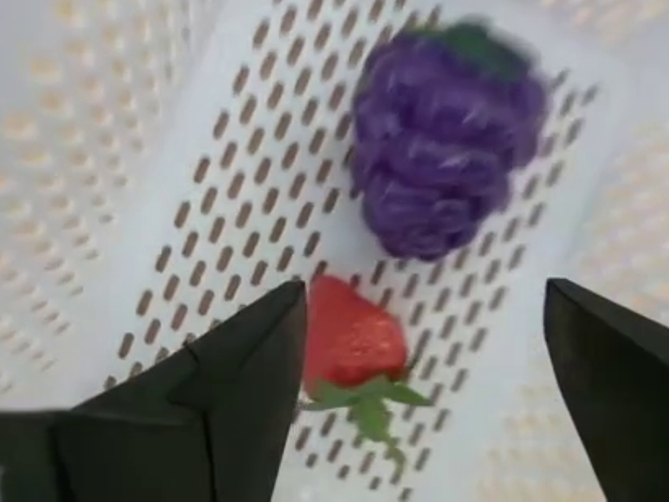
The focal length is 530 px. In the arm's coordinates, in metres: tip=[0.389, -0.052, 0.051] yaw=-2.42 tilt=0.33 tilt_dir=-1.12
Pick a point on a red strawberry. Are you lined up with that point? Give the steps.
Red strawberry: at (358, 352)
Spot straight below the gripper: (390, 263)
Offset right in the image: about -0.011 m
Offset up in the image: about -0.022 m
Image right, in the arm's axes = (cos(yaw), sin(yaw)) = (cos(-2.42), sin(-2.42)) = (-0.751, -0.661)
Image up, in the arm's axes = (-sin(yaw), cos(yaw)) = (0.661, -0.751)
Move = offset right * image right + offset up * image up = -0.011 * (-0.751, -0.661) + (-0.022) * (0.661, -0.751) = (-0.006, 0.024) m
New position = tip + move = (0.389, -0.052) + (-0.006, 0.024) = (0.383, -0.028) m
Length of the move = sqrt((-0.006)^2 + 0.024^2) = 0.025 m
Lined up (within 0.02 m)? 0.025 >= 0.02, so no
